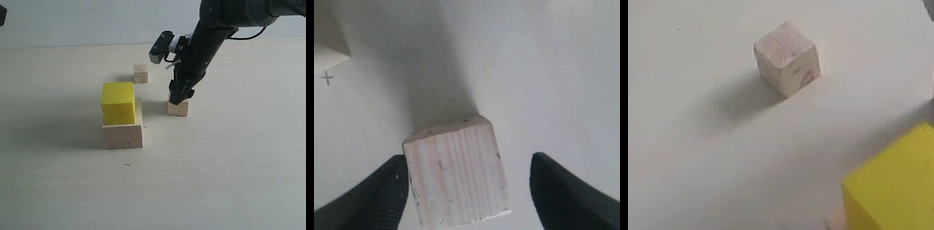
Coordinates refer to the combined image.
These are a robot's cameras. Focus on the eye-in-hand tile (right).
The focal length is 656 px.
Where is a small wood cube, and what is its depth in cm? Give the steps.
Location: (787, 58)
Opposite edges: (769, 32), (804, 86)
Size in the image = sqrt((804 - 769)^2 + (86 - 32)^2) = 64 px
Real size: about 5.4 cm
Distance from the camera = focal length * real size / size in the image = 656 * 5.4 / 64 = 55.4 cm
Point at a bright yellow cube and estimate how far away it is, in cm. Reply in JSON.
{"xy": [921, 204], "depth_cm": 33.2}
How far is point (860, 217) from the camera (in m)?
0.35
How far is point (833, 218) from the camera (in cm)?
40.3
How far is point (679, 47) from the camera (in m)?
0.62
